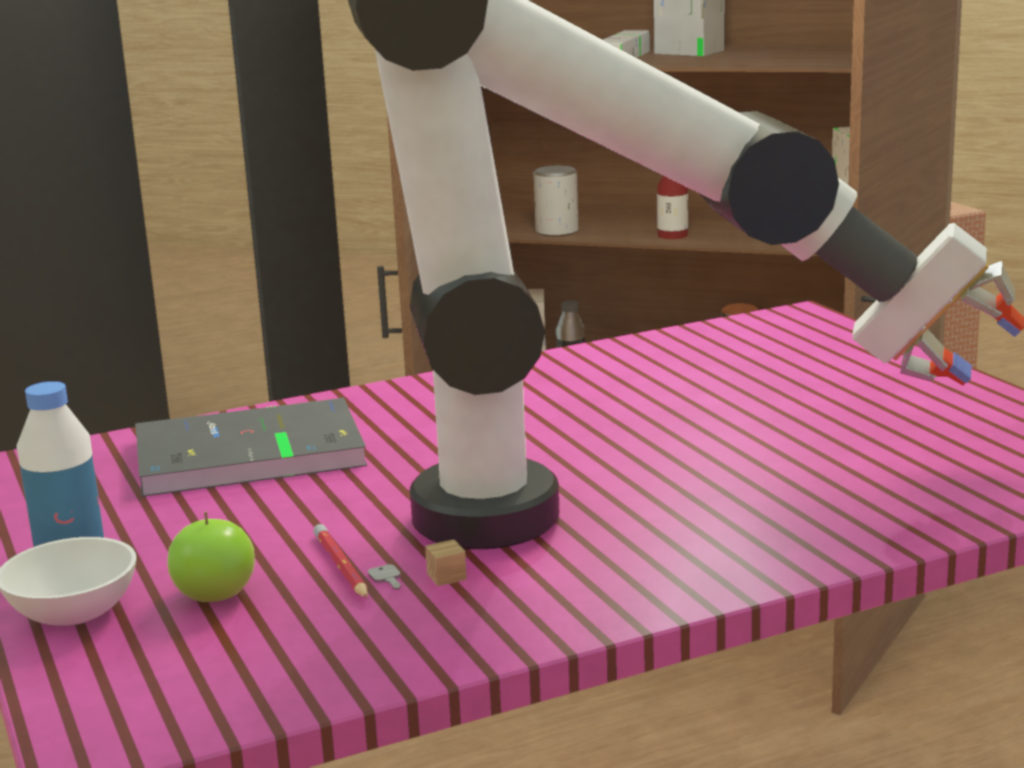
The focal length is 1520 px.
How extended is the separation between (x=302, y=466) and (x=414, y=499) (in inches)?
7.04

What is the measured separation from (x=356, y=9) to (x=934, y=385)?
752 mm

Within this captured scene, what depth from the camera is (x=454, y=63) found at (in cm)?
111.7

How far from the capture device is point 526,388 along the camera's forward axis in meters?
1.576

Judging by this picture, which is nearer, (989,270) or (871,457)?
(989,270)

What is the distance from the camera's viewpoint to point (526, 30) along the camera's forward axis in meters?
1.133

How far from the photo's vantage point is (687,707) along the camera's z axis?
7.503ft

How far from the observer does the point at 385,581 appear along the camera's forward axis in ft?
3.850

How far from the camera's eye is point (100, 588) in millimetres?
1103

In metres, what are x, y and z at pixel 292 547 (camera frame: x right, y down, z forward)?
(-0.178, 0.133, 1.240)

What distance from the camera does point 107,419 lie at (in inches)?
126.80

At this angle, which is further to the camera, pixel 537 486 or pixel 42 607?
pixel 537 486

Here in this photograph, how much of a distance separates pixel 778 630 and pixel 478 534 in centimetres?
24.7

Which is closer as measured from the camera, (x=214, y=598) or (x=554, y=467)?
(x=214, y=598)

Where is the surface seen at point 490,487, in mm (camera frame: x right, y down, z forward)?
(-17, 83, 1228)

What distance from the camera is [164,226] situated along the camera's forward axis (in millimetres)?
5146

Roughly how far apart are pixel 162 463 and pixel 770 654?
1327 millimetres
